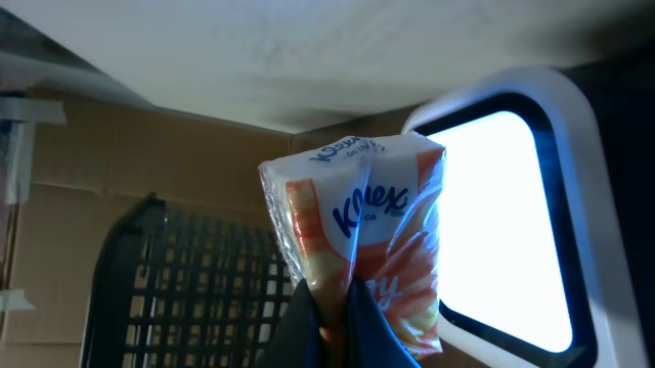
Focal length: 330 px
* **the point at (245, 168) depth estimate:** 912 mm
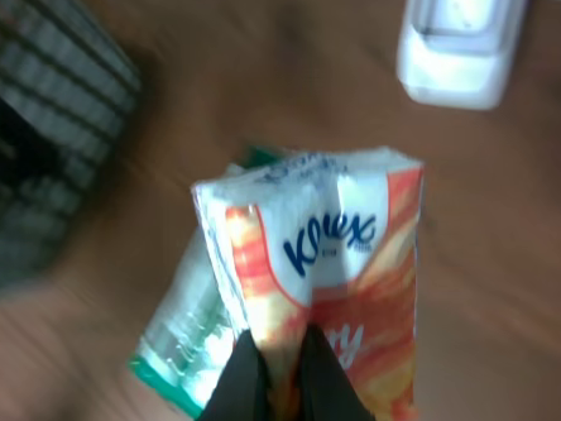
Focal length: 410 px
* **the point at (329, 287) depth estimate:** 90 mm
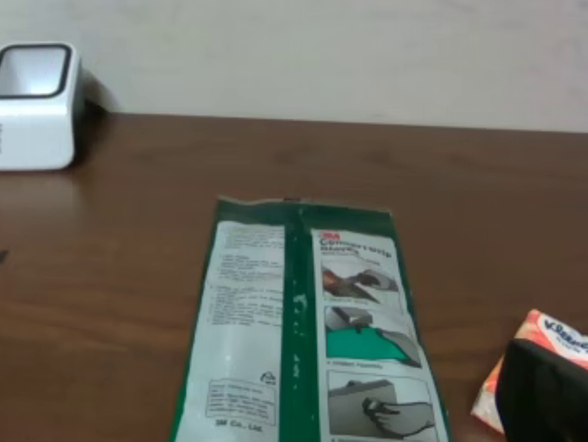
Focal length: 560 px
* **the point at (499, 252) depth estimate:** 441 mm
